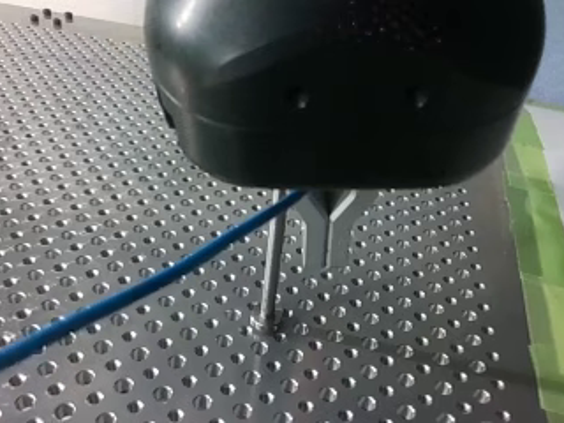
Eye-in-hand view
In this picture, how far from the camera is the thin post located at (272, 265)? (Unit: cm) 27.8 centimeters
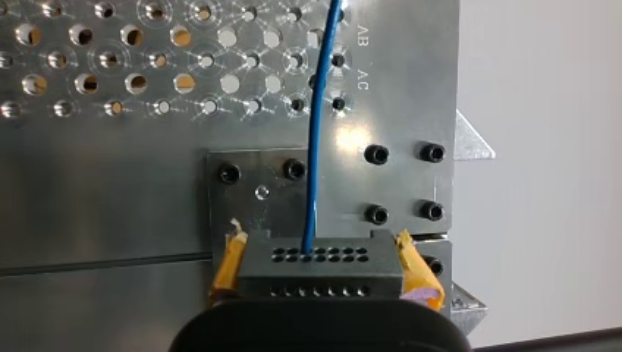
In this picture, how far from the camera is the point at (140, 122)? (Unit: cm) 19.4 centimeters
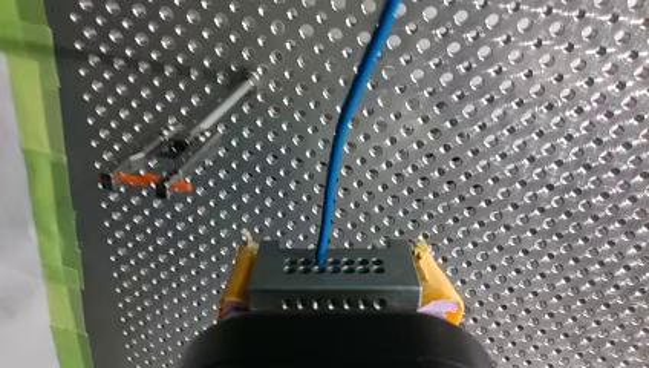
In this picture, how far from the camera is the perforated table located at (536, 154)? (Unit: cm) 33.3 centimeters
